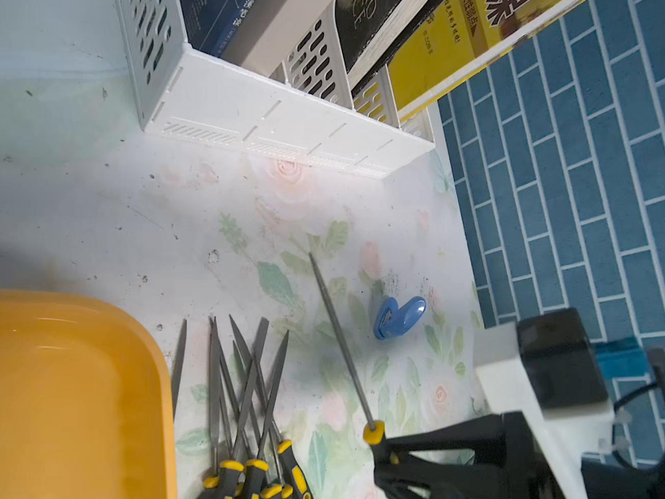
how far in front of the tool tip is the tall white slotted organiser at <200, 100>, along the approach 0.232 meters
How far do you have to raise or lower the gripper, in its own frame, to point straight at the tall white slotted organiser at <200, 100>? 0.097 meters up
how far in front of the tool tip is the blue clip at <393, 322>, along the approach 0.300 meters
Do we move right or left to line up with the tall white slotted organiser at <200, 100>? left
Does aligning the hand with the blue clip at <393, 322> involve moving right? yes
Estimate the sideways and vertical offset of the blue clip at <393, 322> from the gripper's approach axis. 0.082 meters right, then 0.126 meters down
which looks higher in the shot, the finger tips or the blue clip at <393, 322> the blue clip at <393, 322>
